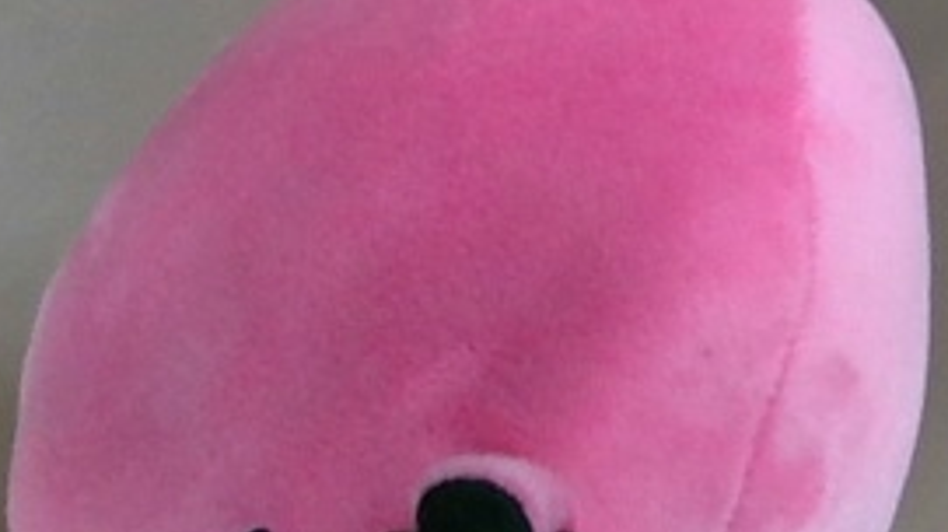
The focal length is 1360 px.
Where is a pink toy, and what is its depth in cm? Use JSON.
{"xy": [540, 211], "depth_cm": 17.9}
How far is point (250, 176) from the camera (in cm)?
19.1
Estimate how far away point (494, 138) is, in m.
0.183
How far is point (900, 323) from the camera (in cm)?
20.0
